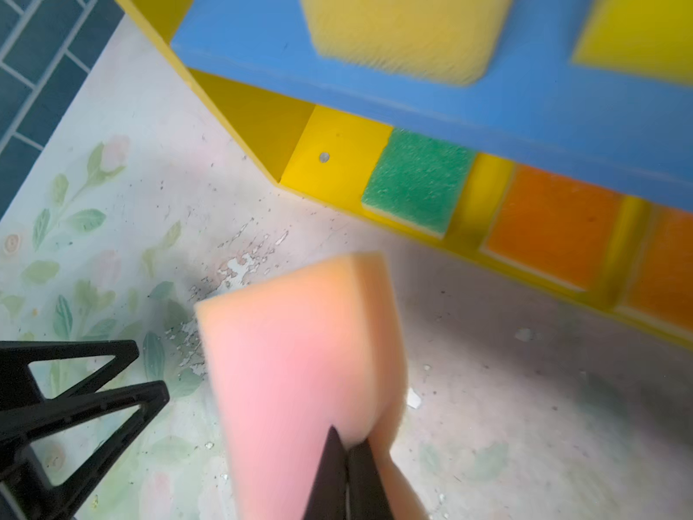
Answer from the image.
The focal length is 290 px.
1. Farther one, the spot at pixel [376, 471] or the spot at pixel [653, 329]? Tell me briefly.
It's the spot at pixel [653, 329].
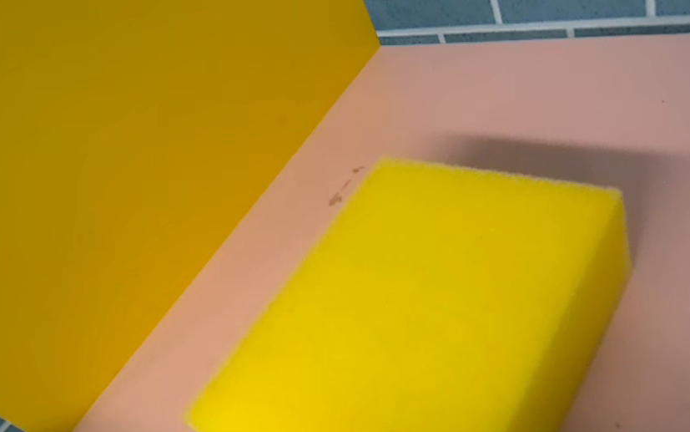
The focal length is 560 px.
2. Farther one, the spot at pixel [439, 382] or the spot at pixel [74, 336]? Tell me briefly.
It's the spot at pixel [74, 336].
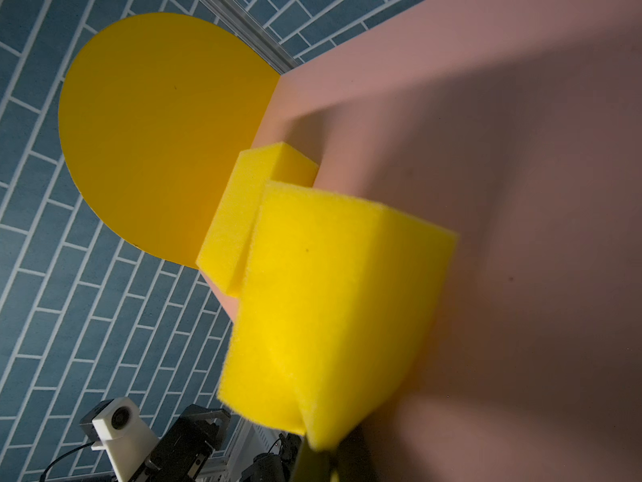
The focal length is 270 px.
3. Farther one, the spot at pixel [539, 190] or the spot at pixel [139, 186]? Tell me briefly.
It's the spot at pixel [139, 186].
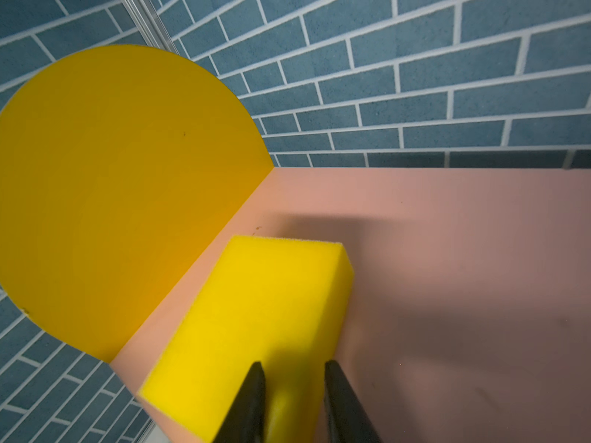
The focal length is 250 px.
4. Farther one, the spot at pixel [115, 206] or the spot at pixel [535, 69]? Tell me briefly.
It's the spot at pixel [535, 69].
